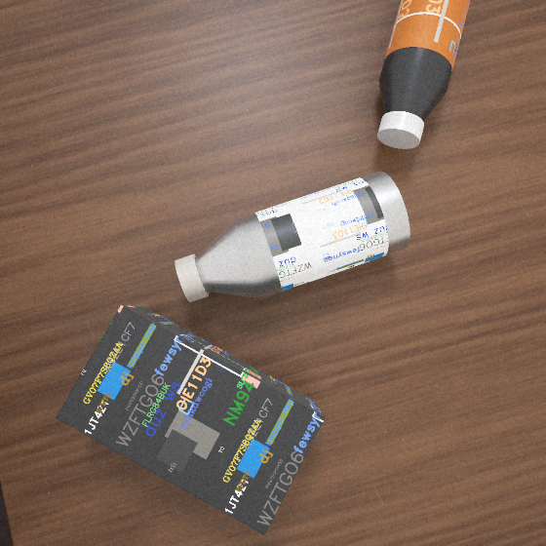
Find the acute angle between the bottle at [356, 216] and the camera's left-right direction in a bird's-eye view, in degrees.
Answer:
19 degrees
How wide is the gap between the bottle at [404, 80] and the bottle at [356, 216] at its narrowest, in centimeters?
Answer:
3cm
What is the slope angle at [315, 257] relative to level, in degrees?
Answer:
35 degrees
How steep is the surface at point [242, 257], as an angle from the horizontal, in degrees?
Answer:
26 degrees
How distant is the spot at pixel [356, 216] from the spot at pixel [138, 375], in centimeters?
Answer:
16cm
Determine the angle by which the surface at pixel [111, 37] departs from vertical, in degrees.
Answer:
90 degrees
